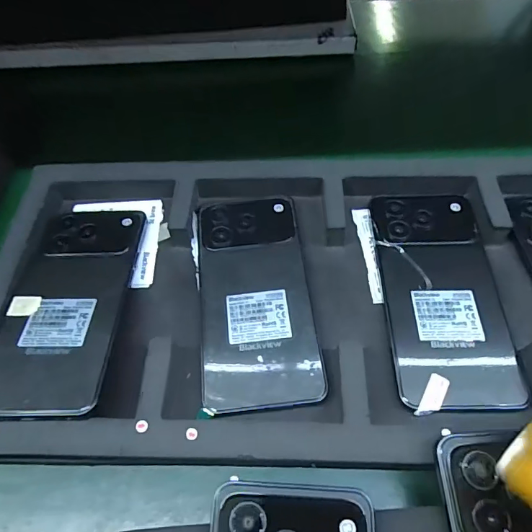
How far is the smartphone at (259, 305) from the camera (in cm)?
29.7
